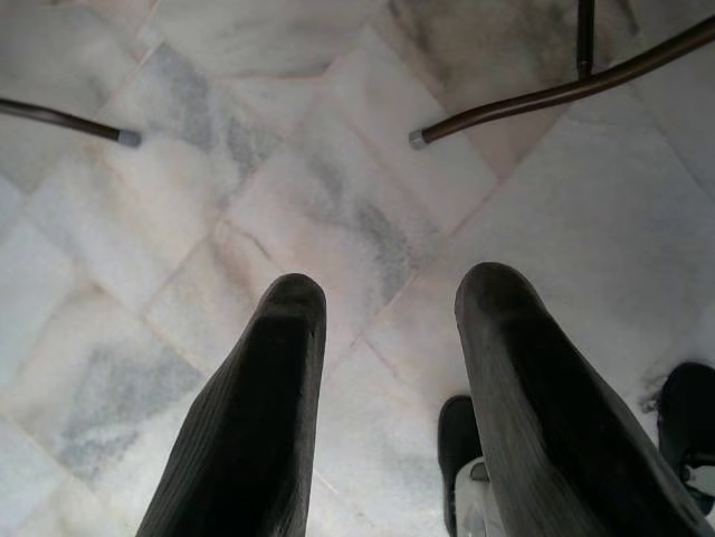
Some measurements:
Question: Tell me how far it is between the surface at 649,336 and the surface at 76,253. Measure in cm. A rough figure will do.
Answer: 88 cm.

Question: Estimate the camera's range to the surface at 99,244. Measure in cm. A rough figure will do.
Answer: 72 cm.

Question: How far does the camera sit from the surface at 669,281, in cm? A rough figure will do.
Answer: 64 cm.

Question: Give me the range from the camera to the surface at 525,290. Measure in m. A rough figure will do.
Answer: 0.09 m.

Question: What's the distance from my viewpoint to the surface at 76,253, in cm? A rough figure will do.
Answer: 73 cm.

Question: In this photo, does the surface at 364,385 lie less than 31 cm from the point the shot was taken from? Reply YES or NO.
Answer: NO.

